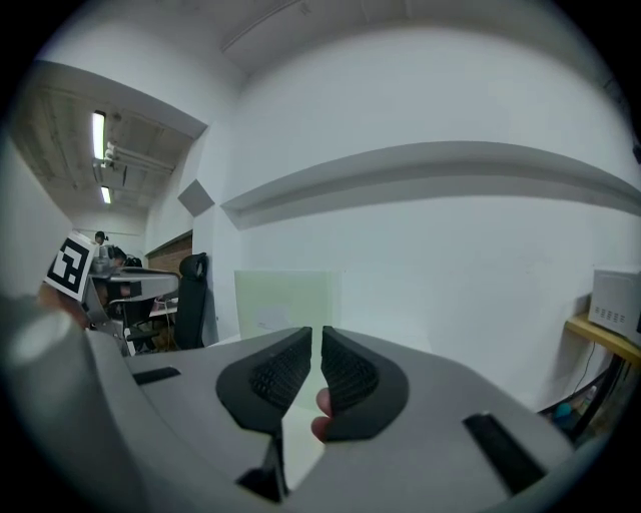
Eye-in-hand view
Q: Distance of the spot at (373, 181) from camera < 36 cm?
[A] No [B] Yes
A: A
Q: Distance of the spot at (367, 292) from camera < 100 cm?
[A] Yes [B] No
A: A
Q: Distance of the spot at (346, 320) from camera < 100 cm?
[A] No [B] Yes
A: B
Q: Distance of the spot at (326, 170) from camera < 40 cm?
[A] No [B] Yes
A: A
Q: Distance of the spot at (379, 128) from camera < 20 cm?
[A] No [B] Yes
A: A
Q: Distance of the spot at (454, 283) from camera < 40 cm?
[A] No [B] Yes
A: A
